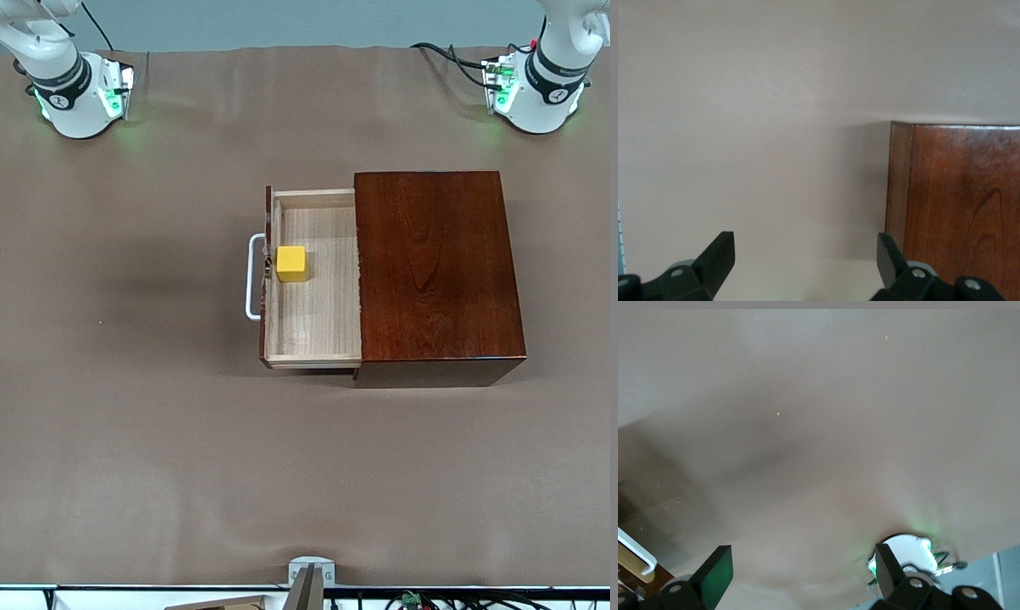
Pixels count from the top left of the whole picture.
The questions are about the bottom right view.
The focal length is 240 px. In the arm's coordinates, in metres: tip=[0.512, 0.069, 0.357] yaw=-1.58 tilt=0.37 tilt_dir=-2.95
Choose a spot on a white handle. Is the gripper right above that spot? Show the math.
White handle: at (634, 550)
Where the gripper would land: (798, 408)
Gap right in the image ≈ -0.297 m
Gap up in the image ≈ -0.201 m
Image right, in the arm's axes = (cos(yaw), sin(yaw)) = (cos(-1.58), sin(-1.58)) = (-0.009, -1.000)
Image up, in the arm's axes = (-sin(yaw), cos(yaw)) = (1.000, -0.009)
Move = gap right × image right + gap up × image up = -0.297 × (-0.009, -1.000) + (-0.201) × (1.000, -0.009) = (-0.198, 0.299) m
New position = tip + move = (0.512, 0.069) + (-0.198, 0.299) = (0.314, 0.368) m
Distance to move = √((-0.198)² + 0.299²) = 0.359 m
Lined up (within 0.02 m)? 0.359 ≥ 0.02, so no
